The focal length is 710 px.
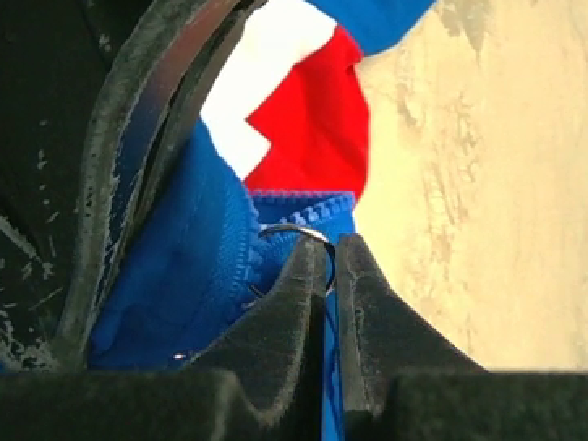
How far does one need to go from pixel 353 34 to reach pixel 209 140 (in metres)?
0.164

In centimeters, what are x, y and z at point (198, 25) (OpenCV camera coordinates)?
(-1.1, -2.2, 8.0)

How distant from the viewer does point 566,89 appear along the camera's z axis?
49.7 cm

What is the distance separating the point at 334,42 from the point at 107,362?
17.2cm

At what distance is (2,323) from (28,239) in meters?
0.024

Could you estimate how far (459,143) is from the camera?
0.399 metres

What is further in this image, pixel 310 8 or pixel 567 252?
pixel 567 252

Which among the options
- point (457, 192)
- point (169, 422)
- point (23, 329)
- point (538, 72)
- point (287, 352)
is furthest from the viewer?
point (538, 72)

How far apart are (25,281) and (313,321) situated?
0.055 m

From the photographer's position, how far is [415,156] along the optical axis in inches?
14.53

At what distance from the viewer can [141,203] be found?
0.119 m

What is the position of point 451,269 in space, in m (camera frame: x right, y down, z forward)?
(0.090, 0.028, 0.398)

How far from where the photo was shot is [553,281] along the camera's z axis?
1.618ft

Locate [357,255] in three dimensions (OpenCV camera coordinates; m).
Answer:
(0.012, 0.006, 0.128)

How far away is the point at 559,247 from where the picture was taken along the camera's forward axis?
50.0 centimetres

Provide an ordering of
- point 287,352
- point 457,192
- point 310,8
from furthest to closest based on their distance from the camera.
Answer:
point 457,192, point 310,8, point 287,352

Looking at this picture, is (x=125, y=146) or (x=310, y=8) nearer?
(x=125, y=146)

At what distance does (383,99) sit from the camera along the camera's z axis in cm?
34.7

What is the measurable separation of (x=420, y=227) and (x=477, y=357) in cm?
10.1

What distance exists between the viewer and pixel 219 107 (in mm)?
252

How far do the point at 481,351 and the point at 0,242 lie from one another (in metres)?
0.355

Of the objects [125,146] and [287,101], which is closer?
[125,146]

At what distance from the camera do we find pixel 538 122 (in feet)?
1.534
